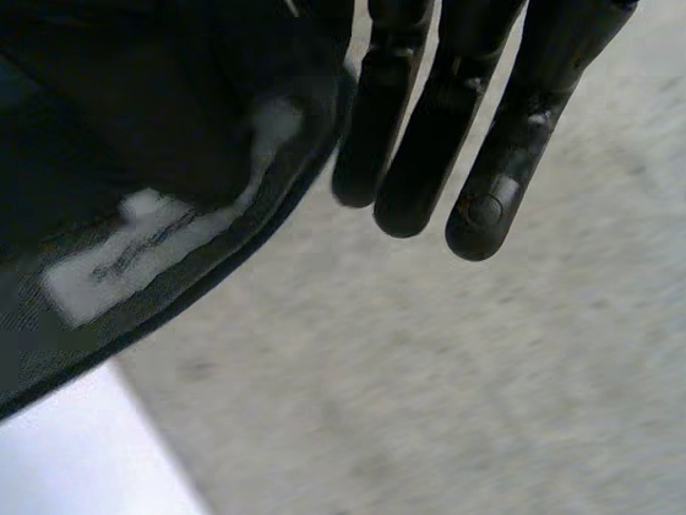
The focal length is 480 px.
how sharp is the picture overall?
pretty soft and blurry
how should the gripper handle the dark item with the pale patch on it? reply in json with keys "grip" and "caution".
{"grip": "pinch the dark edge gently between the fingers", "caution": "it looks like fabric, so it may fold or shift when grabbed"}
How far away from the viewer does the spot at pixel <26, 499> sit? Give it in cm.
29.6 cm
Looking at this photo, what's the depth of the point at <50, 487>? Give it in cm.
32.0 cm
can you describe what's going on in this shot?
black robot fingers reach down from the top, next to a dark item with a curved edge and a light grey patch. behind them is a blurry, mottled grey-beige surface, with a bright white area in the bottom left corner.
